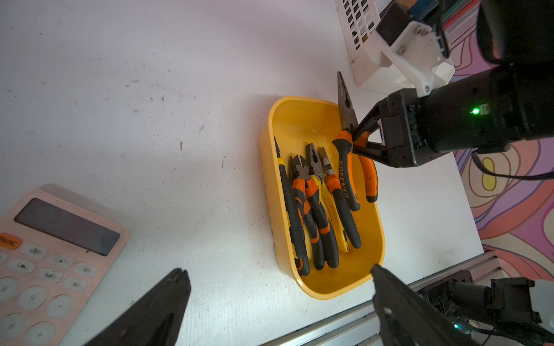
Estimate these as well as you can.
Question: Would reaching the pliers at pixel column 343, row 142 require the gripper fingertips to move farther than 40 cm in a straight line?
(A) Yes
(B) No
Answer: B

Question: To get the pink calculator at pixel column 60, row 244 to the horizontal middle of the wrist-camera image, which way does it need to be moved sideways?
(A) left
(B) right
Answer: B

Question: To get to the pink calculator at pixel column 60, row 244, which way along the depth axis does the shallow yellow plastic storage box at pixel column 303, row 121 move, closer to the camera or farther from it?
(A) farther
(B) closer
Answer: B

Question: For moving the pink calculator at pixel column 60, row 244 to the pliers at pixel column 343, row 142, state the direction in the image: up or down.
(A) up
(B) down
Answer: A

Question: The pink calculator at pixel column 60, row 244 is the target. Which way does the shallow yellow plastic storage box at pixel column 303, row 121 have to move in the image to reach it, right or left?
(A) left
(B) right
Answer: A

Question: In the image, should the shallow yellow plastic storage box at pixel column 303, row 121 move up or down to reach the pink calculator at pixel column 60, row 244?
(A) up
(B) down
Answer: B

